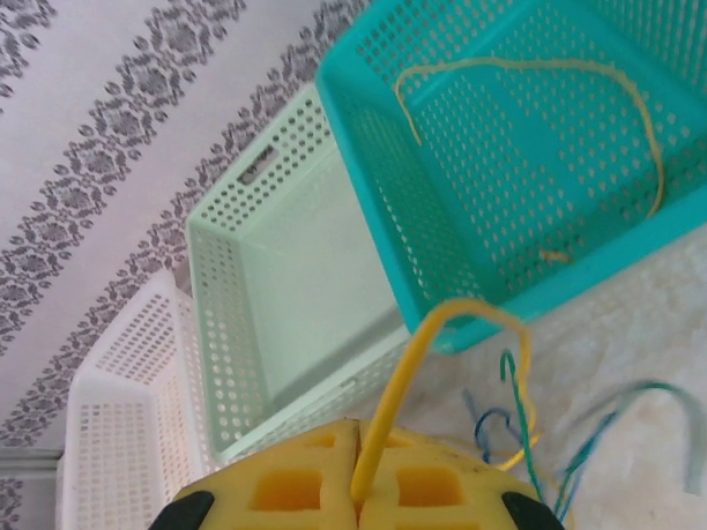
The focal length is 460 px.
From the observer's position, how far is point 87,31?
1.470 ft

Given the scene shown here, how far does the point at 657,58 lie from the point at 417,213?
214 millimetres

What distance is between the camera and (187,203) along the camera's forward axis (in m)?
0.621

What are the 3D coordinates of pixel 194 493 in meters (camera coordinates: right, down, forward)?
(-0.023, 0.033, 0.064)

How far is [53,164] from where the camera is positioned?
521 mm

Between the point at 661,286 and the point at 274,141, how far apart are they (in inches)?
16.81

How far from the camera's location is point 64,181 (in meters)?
0.539

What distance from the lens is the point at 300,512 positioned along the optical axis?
60 millimetres

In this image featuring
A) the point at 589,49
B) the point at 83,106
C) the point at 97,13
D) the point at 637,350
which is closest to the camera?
the point at 637,350

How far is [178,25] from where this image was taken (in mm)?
473

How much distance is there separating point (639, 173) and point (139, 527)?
0.650 metres

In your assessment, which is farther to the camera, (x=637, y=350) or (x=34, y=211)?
(x=34, y=211)

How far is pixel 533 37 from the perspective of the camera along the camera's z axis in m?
0.429

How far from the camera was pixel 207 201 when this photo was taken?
59.6 centimetres

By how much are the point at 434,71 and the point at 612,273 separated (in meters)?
0.327

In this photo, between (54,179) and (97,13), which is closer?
(97,13)

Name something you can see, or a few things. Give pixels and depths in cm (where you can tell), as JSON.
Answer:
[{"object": "teal basket", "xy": [374, 179], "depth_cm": 38.0}, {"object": "yellow wire", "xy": [394, 393]}]

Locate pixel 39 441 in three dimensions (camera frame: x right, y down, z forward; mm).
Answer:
(-588, 331, 843)
